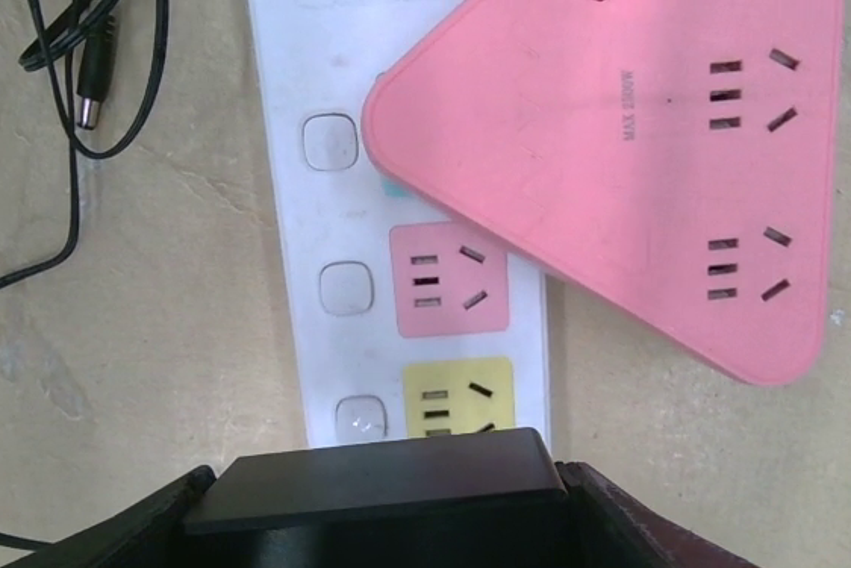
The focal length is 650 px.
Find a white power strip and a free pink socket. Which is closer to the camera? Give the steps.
White power strip: pixel (418, 306), depth ≈ 19.6 cm
Free pink socket: pixel (610, 126), depth ≈ 15.5 cm
Comparison: 15.5 < 19.6
Closer to the camera: free pink socket
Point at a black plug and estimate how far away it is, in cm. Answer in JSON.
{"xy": [102, 41], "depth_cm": 20.0}
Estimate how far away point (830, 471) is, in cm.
24.2
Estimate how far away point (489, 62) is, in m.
0.15
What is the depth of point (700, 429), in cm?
23.8
